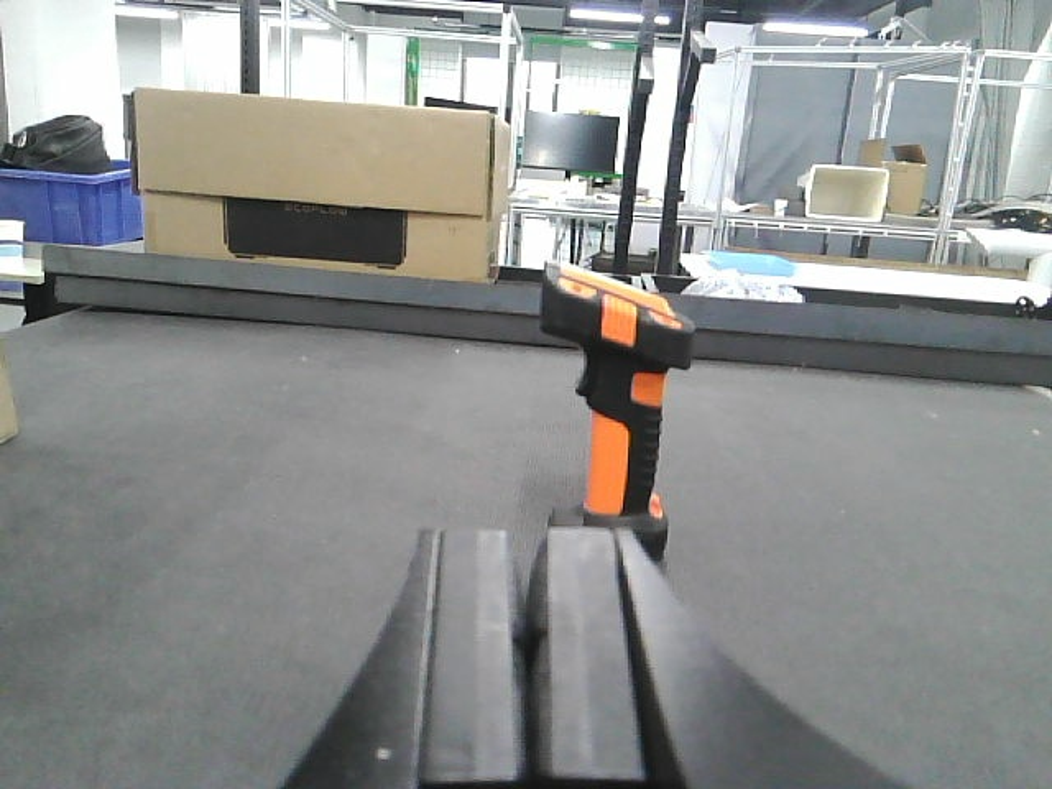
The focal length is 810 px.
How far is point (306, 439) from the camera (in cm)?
69.5
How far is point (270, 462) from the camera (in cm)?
64.3
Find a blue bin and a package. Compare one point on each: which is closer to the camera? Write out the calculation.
Blue bin: at (63, 209), depth ≈ 177.8 cm
Package: at (290, 181), depth ≈ 109.1 cm
Depths: 109.1 < 177.8
Answer: package
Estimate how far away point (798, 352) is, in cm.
106.5
